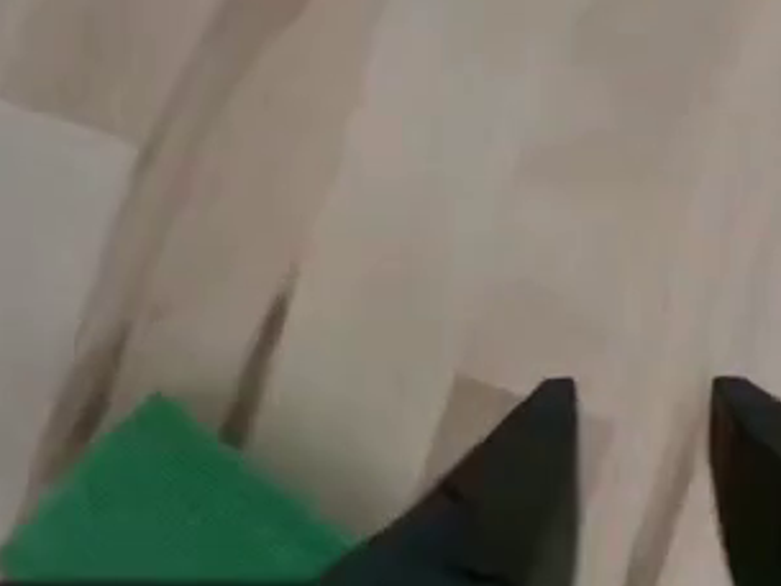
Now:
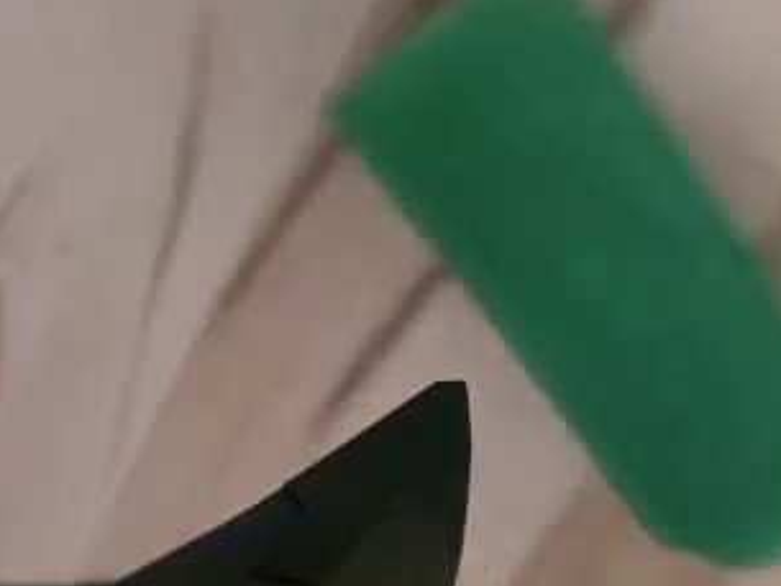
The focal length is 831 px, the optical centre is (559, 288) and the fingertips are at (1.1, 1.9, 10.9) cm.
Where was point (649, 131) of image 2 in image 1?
[274, 494]
